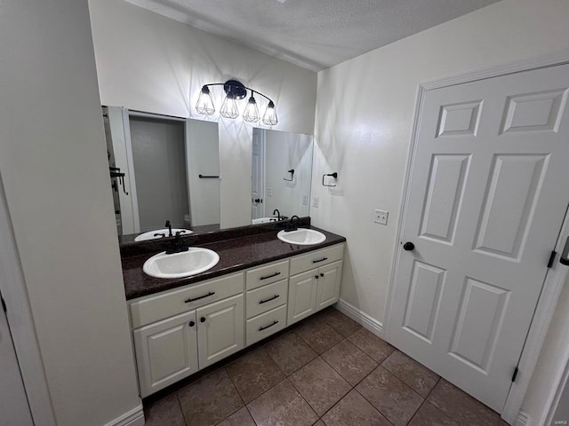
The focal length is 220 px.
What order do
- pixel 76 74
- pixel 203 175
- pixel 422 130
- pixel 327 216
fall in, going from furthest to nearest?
pixel 327 216 > pixel 203 175 > pixel 422 130 > pixel 76 74

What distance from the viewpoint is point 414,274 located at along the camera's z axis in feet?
5.70

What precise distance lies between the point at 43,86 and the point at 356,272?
2.33m

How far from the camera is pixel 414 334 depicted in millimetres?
1775

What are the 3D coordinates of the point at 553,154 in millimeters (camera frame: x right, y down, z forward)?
(1367, -296, 1137)

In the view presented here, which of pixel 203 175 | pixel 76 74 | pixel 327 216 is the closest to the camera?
pixel 76 74

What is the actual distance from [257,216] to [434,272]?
5.10 ft

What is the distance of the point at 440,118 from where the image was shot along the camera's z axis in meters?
1.50

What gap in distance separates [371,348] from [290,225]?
132 centimetres

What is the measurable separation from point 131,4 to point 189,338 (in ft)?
6.86

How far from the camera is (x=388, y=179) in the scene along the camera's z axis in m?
1.82

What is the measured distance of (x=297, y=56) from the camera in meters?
1.98

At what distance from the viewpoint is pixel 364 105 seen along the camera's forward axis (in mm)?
1927

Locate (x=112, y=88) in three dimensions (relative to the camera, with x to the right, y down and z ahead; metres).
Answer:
(-1.08, -0.78, 1.40)

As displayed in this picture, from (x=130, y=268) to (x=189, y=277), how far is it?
0.43 m

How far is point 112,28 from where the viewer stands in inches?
52.9

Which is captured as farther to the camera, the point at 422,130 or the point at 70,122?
the point at 422,130

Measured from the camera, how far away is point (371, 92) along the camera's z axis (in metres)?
1.87

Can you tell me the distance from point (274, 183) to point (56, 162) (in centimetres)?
168

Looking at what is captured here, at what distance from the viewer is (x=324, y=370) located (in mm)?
1672

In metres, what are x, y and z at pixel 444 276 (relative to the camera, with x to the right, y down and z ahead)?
(1.13, 0.45, 1.58)

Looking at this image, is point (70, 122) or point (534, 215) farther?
point (534, 215)
